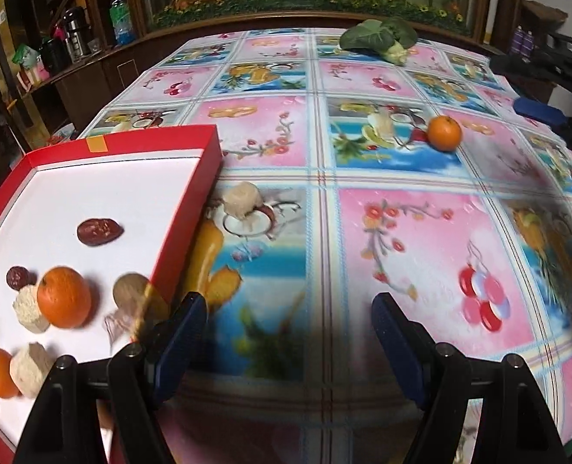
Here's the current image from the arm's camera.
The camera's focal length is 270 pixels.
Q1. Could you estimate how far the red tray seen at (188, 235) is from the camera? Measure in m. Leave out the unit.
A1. 0.141

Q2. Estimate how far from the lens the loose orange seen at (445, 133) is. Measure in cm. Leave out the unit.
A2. 19.4

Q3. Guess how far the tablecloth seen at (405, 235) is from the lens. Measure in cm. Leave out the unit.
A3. 15.7

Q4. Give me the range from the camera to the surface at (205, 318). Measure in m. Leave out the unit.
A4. 0.108

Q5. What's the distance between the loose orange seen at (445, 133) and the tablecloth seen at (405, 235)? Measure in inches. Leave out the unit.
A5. 4.6

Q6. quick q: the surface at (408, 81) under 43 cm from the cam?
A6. yes

